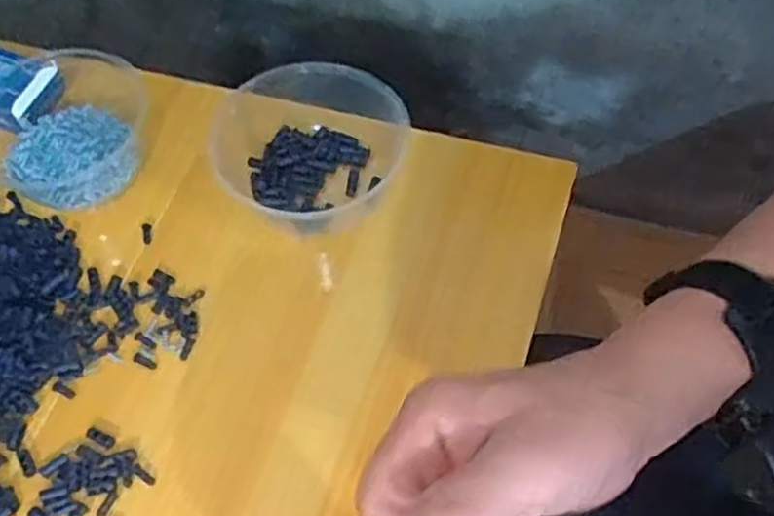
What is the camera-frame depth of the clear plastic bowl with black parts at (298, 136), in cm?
57.1
